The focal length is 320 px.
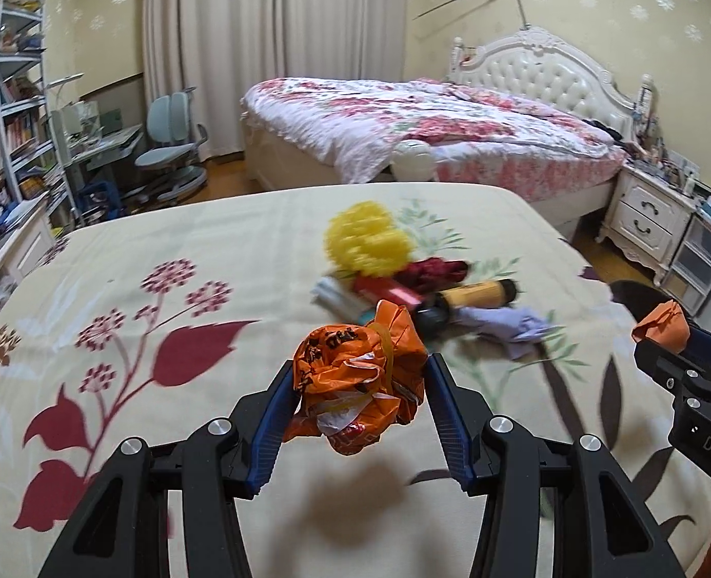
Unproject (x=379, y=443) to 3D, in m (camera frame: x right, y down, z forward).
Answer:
(0.013, 0.083, 0.154)

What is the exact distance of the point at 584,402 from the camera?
0.535 feet

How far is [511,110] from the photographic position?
1.47 metres

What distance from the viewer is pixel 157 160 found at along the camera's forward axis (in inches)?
68.05

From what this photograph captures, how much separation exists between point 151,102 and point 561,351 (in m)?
2.92

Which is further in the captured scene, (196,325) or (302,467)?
(196,325)

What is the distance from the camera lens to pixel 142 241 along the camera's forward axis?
322 mm

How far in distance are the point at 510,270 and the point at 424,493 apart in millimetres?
217

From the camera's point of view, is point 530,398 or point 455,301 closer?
point 530,398

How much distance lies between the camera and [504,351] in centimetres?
20.1

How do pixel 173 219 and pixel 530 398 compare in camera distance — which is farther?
pixel 173 219

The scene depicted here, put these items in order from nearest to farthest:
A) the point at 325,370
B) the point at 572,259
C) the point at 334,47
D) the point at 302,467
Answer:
1. the point at 325,370
2. the point at 302,467
3. the point at 572,259
4. the point at 334,47

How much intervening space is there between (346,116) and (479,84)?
2.24 meters

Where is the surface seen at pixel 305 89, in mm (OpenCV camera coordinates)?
(-307, -1219, 1634)

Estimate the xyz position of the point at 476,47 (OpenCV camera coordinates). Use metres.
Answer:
(1.094, -2.195, 2.085)

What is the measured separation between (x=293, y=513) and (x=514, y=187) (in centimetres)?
99.9

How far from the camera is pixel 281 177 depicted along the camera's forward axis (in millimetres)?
1501

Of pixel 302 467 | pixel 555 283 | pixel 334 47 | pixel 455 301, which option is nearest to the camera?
pixel 302 467

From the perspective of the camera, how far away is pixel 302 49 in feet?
7.26

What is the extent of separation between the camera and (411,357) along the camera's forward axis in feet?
0.36

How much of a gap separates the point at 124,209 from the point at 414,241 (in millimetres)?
2007

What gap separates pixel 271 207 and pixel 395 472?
0.32m

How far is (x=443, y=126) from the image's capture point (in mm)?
701
